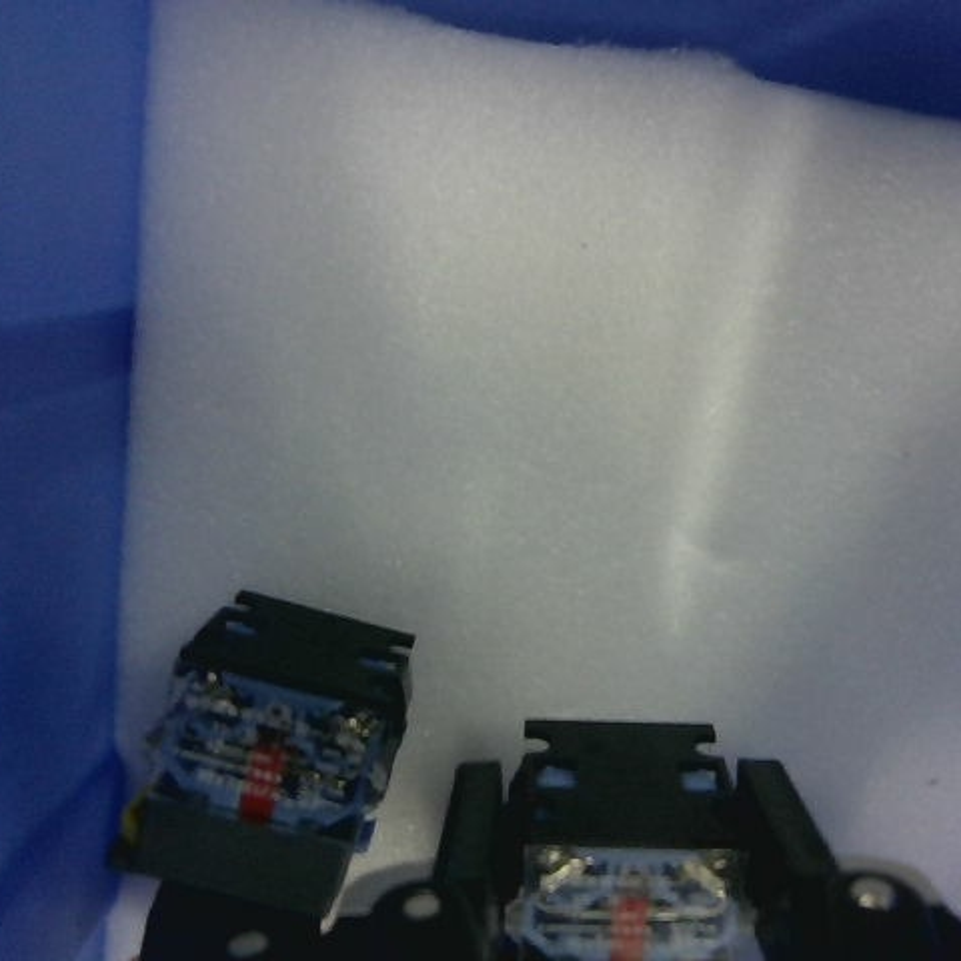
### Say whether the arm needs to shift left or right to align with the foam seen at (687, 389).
Right.

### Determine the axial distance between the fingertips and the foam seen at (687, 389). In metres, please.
0.008 m.

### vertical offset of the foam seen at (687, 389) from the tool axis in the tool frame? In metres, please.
0.073 m up.

